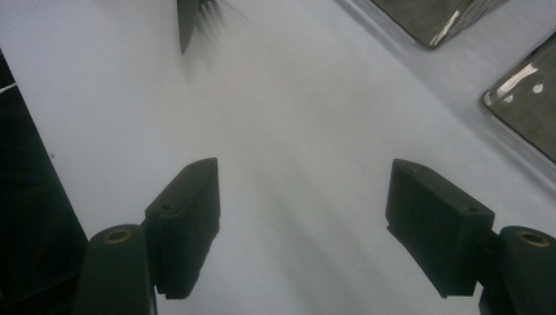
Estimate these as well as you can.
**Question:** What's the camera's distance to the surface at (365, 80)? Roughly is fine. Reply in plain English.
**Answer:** Along the camera's viewing axis, the surface at (365, 80) is 8 inches out.

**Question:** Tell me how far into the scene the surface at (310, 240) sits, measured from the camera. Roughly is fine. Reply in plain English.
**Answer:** From where the picture was taken, the surface at (310, 240) is about 7 inches away.

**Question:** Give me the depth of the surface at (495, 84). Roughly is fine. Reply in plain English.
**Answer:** From where the picture was taken, the surface at (495, 84) is about 8 inches away.

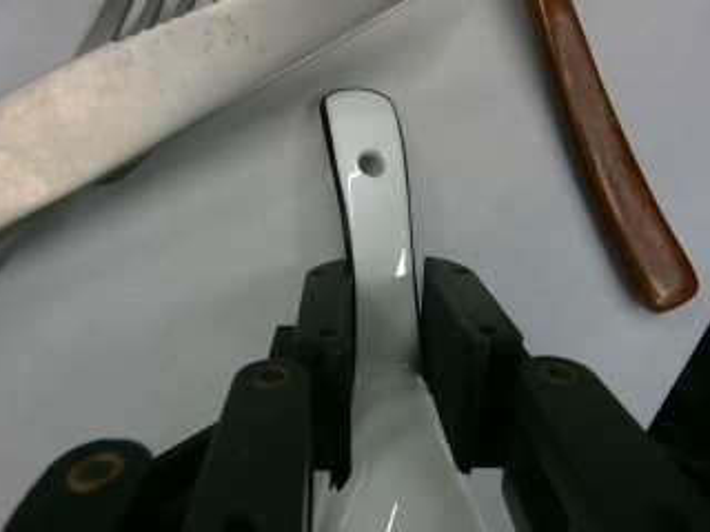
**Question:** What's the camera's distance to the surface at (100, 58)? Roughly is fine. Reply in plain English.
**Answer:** Along the camera's viewing axis, the surface at (100, 58) is 3 inches out.

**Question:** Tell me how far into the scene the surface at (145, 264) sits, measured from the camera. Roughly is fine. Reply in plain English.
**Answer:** From where the picture was taken, the surface at (145, 264) is about 4 inches away.

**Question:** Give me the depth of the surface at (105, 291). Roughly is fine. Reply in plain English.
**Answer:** From where the picture was taken, the surface at (105, 291) is about 4 inches away.

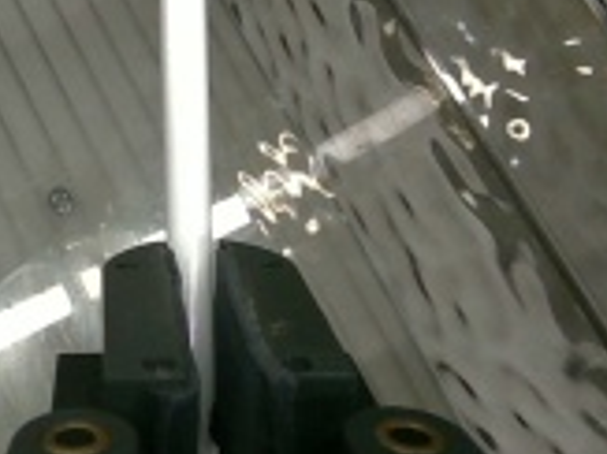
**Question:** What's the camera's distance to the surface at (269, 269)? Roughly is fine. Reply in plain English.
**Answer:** Along the camera's viewing axis, the surface at (269, 269) is 4 inches out.

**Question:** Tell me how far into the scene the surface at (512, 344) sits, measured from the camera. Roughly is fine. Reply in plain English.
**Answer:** From where the picture was taken, the surface at (512, 344) is about 8 inches away.

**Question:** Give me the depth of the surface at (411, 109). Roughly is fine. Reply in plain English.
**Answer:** From where the picture was taken, the surface at (411, 109) is about 8 inches away.

